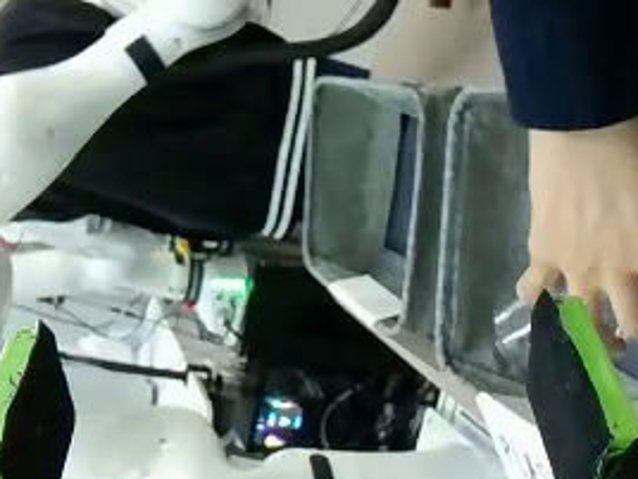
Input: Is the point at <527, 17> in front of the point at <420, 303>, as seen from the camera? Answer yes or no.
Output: Yes
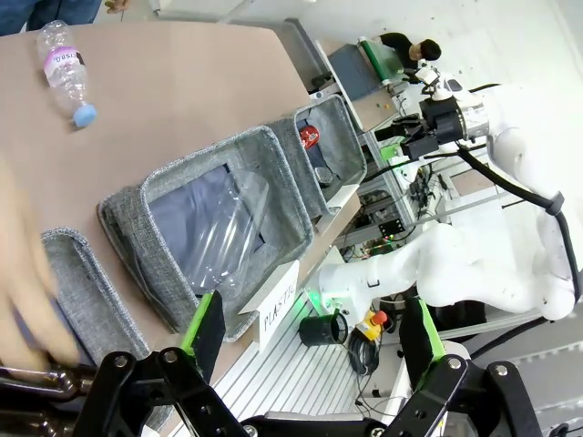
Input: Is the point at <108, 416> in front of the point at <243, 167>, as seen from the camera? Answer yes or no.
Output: Yes
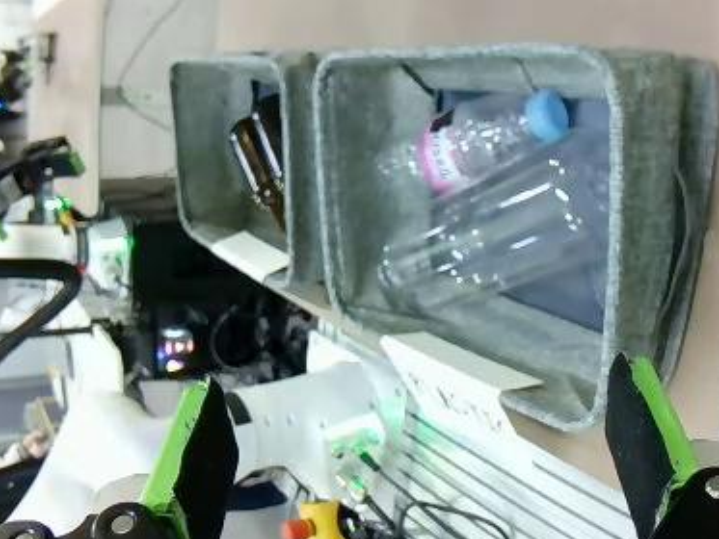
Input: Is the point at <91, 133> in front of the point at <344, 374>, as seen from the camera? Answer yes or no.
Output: No
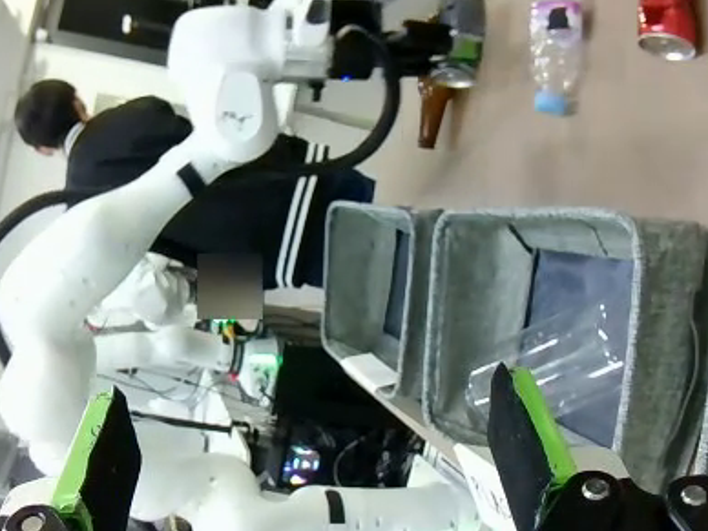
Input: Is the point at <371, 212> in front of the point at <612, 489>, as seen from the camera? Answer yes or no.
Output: No
